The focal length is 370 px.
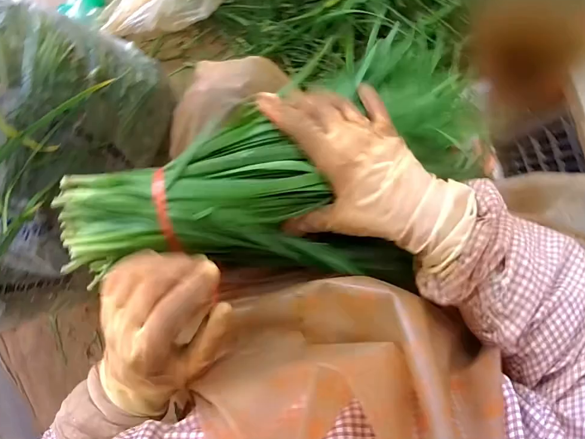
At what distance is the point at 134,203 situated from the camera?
27.0 centimetres

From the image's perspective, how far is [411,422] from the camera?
197 millimetres

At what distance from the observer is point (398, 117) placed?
0.310 meters

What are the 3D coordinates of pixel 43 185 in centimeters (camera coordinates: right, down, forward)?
(-31.7, -4.2, 38.9)

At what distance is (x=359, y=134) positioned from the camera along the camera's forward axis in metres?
0.272

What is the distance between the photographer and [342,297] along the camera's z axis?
0.874 feet

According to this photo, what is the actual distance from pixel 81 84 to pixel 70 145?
0.088m

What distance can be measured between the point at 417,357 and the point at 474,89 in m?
0.614

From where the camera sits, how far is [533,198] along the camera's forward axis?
358 mm

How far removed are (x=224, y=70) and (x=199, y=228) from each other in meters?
0.170

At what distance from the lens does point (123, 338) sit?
216mm

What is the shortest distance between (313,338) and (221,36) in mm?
665

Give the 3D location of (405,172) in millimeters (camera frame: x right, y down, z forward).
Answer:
(84, -34, 261)

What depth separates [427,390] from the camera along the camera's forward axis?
186 millimetres

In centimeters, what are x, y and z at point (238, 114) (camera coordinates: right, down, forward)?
(-4.8, -9.4, 31.9)

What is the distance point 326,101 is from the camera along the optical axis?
0.290m

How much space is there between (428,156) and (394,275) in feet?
0.375
